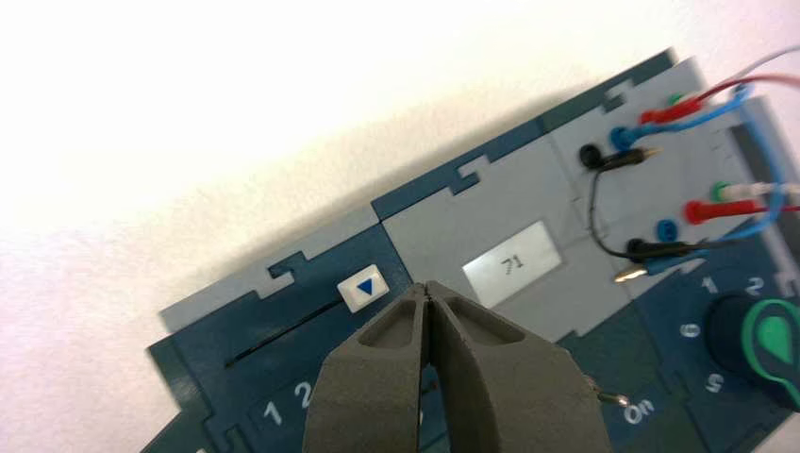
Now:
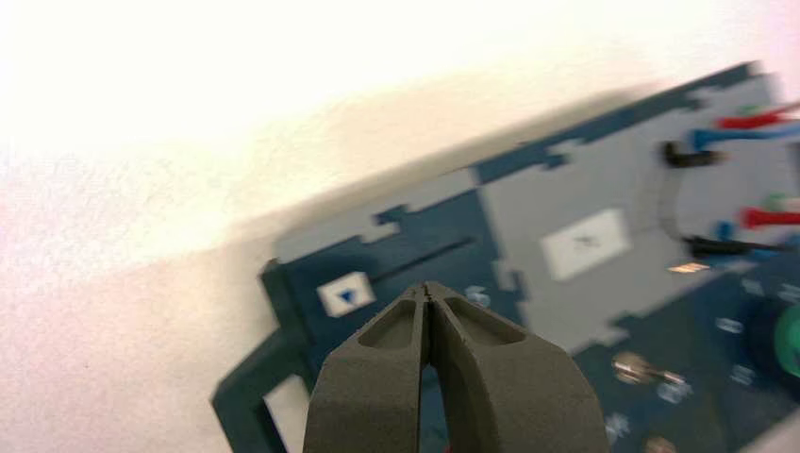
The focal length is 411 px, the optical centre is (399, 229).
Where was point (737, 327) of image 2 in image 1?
[694, 331]
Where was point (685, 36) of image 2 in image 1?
[618, 28]
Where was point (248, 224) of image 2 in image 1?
[173, 282]
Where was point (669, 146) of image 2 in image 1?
[590, 149]
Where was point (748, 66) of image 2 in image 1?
[668, 53]
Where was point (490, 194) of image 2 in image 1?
[393, 227]
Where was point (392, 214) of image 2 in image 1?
[290, 264]
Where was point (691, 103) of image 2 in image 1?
[613, 100]
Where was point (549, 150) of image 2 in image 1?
[457, 172]
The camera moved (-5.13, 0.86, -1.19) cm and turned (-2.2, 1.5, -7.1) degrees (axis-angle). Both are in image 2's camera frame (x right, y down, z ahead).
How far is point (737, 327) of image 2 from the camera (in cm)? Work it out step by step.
Same point in image 1: (694, 331)
Lens distortion: small
Without the rotation = (694, 331) rotated by (2.2, -1.5, 7.1) degrees = (662, 347)
Parallax in x = 662 - 737 = -75 px
Pixels from centre = 662 - 399 = 263 px
Depth = (focal length * move right - pixels from centre * move ahead) / parallax = (411 * (-5.13) - 263 * (-1.19)) / (-75) = (-2108.43 - (-312.97)) / (-75) = -1795.46 / (-75) = 23.9 cm
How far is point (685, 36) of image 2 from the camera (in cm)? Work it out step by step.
Same point in image 1: (618, 28)
Lens distortion: small
Without the rotation = (618, 28) rotated by (2.2, -1.5, 7.1) degrees = (632, 40)
Parallax in x = 632 - 685 = -53 px
Pixels from centre = 632 - 399 = 233 px
Depth = (focal length * move right - pixels from centre * move ahead) / parallax = (411 * (-5.13) - 233 * (-1.19)) / (-53) = (-2108.43 - (-277.27)) / (-53) = -1831.16 / (-53) = 34.6 cm
